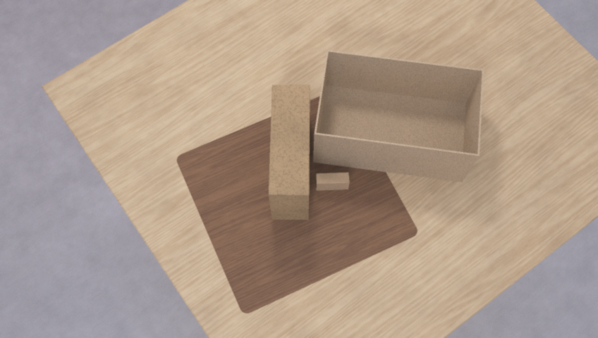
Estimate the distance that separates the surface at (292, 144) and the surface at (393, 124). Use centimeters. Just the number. 22.7
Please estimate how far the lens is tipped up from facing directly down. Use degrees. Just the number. 21
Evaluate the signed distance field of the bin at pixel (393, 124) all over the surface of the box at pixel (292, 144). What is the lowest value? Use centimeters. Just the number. 0.7
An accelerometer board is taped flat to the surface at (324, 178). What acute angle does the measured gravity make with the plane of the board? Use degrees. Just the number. 90
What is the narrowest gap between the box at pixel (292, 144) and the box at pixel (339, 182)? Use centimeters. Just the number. 1.2
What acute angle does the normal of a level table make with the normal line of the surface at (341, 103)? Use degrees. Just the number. 0
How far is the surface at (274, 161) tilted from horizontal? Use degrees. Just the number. 0
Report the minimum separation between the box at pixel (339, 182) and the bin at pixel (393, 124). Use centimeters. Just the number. 2.2
